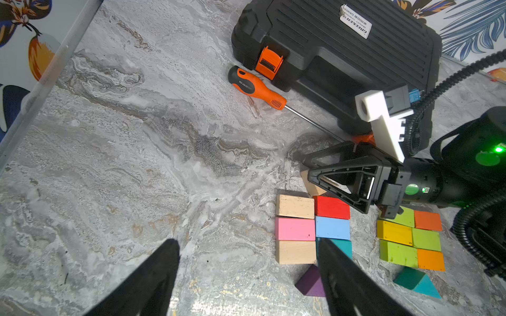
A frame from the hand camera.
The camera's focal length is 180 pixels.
In the real world, the longest dimension of the rectangle at (290, 228) is about 2.6 inches.
The distance from the rectangle at (290, 228) to the orange-handled screwdriver at (248, 83) is 8.8 inches.
The orange-handled screwdriver has a depth from the camera of 11.6 inches.
